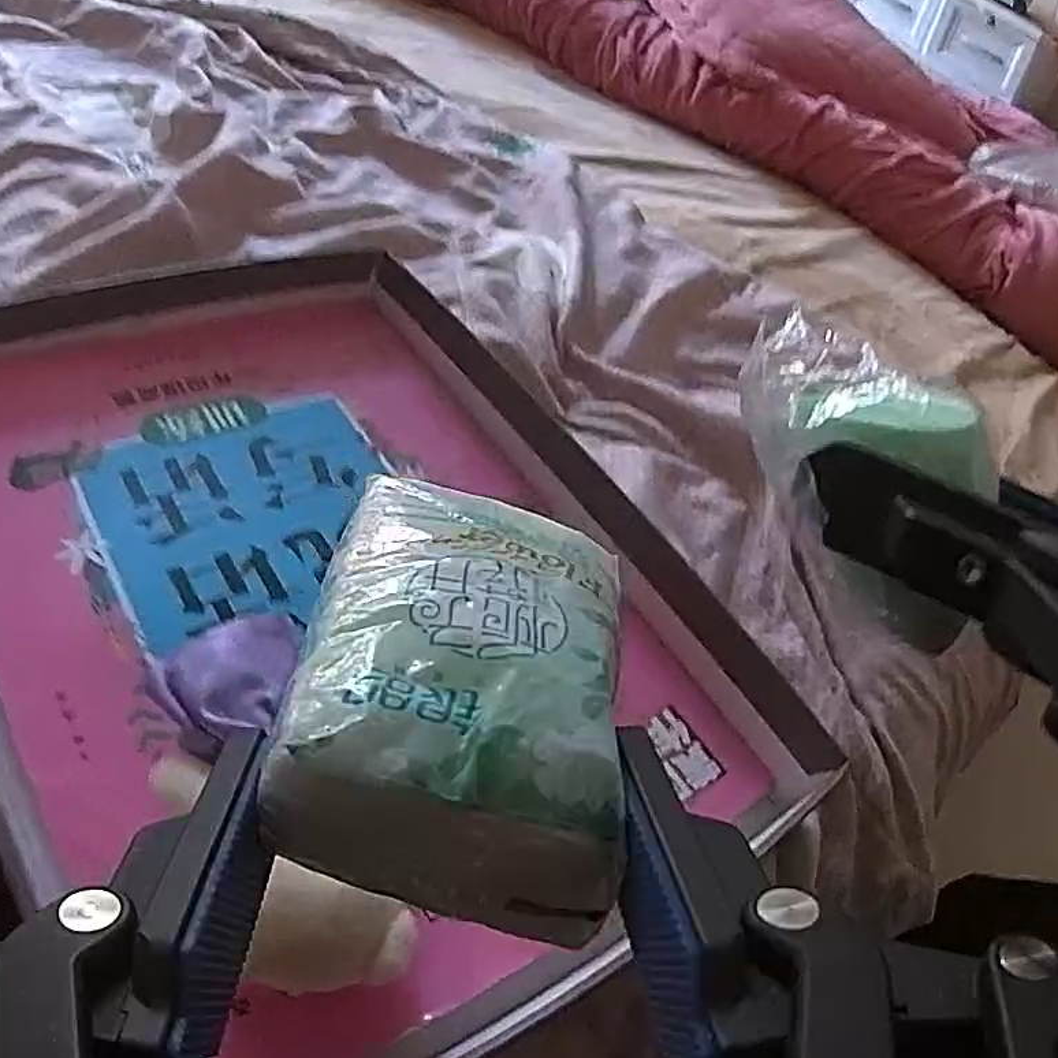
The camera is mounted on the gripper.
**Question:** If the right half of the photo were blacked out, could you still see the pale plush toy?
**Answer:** yes

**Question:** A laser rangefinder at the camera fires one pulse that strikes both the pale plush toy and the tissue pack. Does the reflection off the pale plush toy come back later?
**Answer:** yes

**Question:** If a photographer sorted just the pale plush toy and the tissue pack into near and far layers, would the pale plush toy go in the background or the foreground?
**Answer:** the background

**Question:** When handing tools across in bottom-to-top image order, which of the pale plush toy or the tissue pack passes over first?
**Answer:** the pale plush toy

